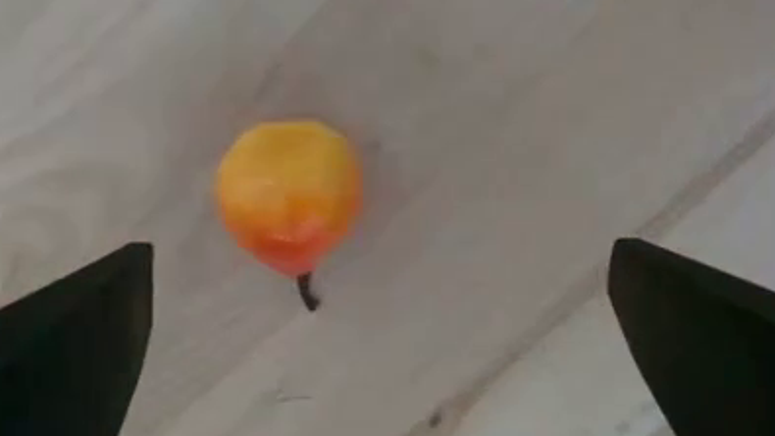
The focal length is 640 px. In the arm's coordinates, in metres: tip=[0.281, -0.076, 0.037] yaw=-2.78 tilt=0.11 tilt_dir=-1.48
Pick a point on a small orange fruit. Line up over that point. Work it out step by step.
Small orange fruit: pixel (289, 193)
Going straight down, the gripper lands at: (364, 207)
Gap right in the picture: about -0.016 m
Gap up in the picture: about 0.005 m
Picture right, in the arm's axes = (cos(yaw), sin(yaw)) = (cos(-2.78), sin(-2.78)) = (-0.935, -0.354)
Picture up, in the arm's axes = (-sin(yaw), cos(yaw)) = (0.354, -0.935)
Move = gap right * picture right + gap up * picture up = -0.016 * (-0.935, -0.354) + 0.005 * (0.354, -0.935) = (0.017, 0.001) m
Goal = tip + move = (0.281, -0.076) + (0.017, 0.001) = (0.298, -0.075) m
Length of the move = sqrt(0.017^2 + 0.001^2) = 0.017 m
Lined up already (within 0.02 m)? 0.017 < 0.02, so yes
